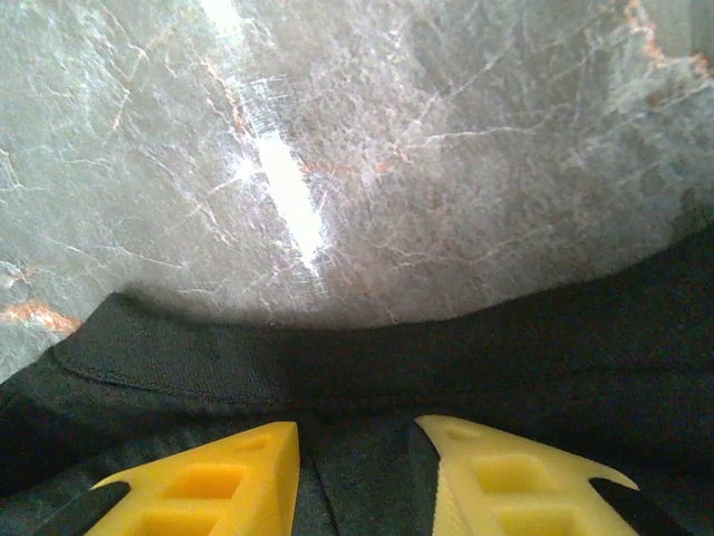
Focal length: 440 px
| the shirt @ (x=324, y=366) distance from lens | 9.1cm |
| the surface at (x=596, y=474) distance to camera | 6.4cm |
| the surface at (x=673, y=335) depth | 7.0cm |
